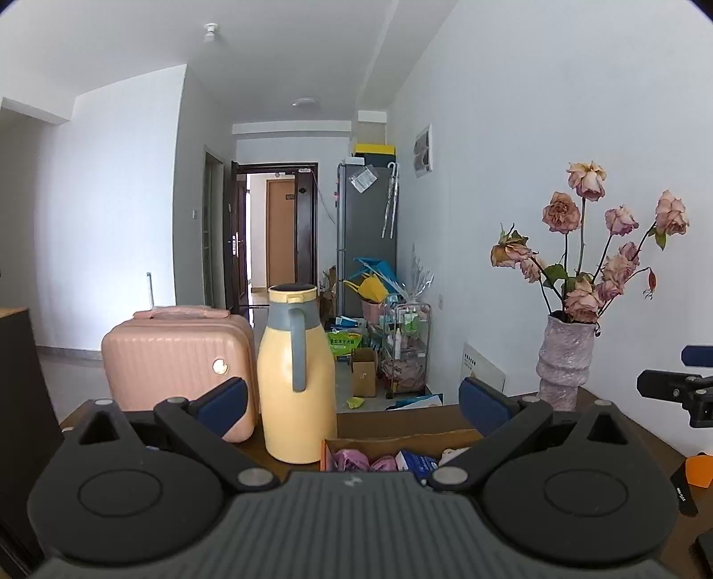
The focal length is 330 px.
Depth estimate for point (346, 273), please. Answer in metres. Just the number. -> 3.09
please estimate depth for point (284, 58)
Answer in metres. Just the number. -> 2.24
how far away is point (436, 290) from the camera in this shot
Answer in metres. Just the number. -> 2.09
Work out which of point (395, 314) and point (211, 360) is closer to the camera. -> point (211, 360)
